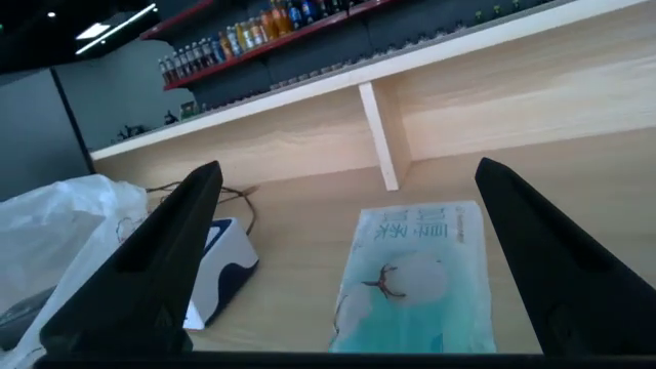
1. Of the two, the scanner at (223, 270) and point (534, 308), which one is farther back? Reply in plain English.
As for the scanner at (223, 270) and point (534, 308), the farther away is the scanner at (223, 270).
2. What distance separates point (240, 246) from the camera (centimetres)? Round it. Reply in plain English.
Relative to the camera, point (240, 246) sits at a depth of 38 cm.
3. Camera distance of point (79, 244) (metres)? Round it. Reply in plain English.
From the lens, point (79, 244) is about 0.57 m away.
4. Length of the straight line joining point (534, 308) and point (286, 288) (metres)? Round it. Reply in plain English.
The actual distance between point (534, 308) and point (286, 288) is close to 0.26 m.
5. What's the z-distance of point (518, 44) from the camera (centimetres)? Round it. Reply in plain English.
Seen from the camera, point (518, 44) lies at a depth of 36 cm.
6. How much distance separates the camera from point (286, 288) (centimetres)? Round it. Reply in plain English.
Measured from the camera, point (286, 288) is 32 cm away.
